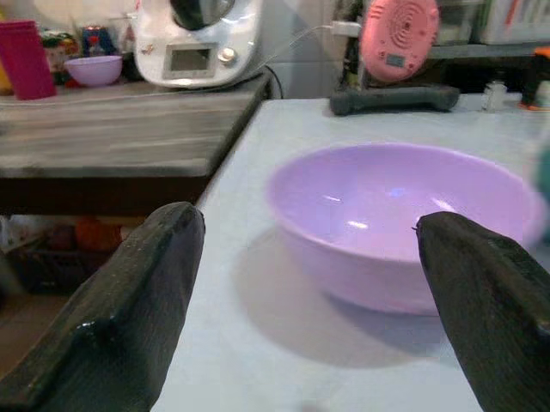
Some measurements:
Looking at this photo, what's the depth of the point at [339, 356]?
Around 175 millimeters.
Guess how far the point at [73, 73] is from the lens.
Around 873 millimeters.
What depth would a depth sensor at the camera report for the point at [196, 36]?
Around 760 millimeters.
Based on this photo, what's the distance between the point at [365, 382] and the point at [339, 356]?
Around 17 millimeters.
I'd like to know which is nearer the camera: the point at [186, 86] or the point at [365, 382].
The point at [365, 382].
